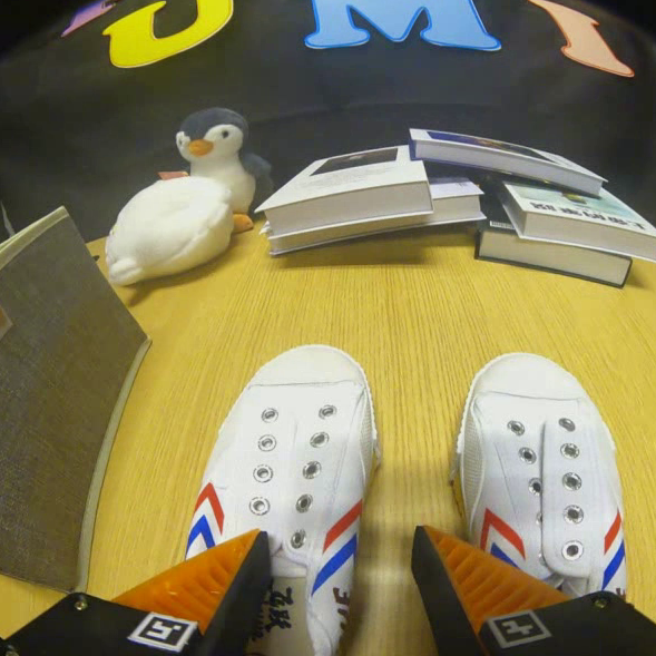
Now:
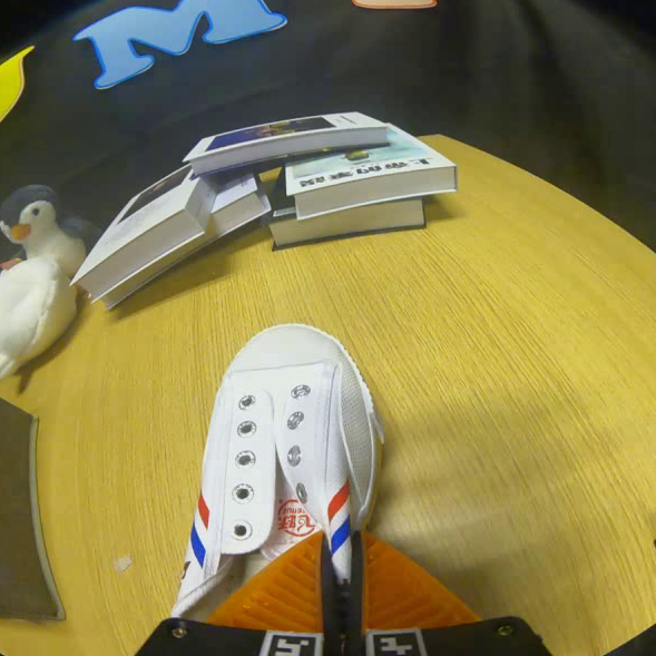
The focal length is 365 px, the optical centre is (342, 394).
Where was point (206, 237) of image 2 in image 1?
[418, 219]
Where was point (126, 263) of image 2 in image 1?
[322, 213]
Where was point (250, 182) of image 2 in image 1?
[468, 184]
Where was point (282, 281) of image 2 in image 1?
[489, 290]
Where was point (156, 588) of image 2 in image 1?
hidden
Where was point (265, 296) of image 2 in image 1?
[473, 300]
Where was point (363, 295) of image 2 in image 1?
[576, 331]
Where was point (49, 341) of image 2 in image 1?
[192, 263]
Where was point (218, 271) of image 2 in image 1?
[414, 258]
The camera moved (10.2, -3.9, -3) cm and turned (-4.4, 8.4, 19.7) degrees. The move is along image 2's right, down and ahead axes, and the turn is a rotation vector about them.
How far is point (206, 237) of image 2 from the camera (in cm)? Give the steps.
In image 1: (418, 219)
Lens distortion: too large to triangulate
Estimated depth ≈ 34.8 cm
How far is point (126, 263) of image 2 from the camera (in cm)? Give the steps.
In image 1: (322, 213)
Lens distortion: too large to triangulate
Estimated depth ≈ 30.6 cm
